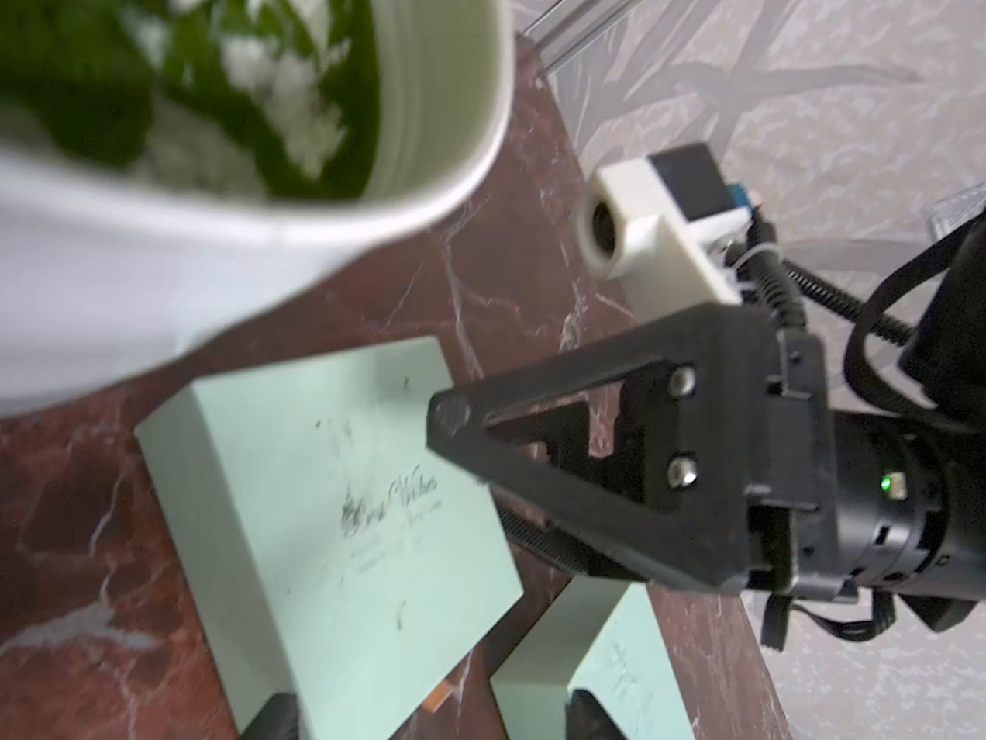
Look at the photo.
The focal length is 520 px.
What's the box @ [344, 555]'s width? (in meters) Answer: 0.095
